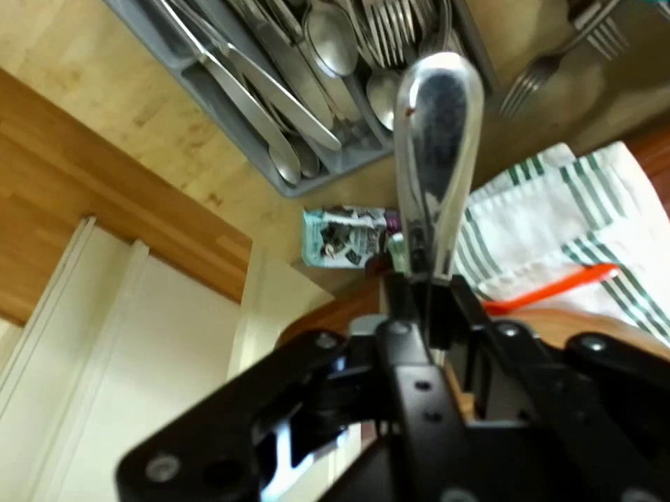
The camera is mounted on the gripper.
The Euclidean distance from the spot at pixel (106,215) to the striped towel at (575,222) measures 180.9 cm.
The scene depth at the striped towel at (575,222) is 44.5 cm.
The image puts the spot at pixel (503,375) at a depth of 10.8 cm.
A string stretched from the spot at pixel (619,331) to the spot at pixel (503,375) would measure 45.0 cm.
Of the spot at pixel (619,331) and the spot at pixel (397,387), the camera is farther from the spot at pixel (619,331).
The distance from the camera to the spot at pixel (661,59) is 50.7 cm.
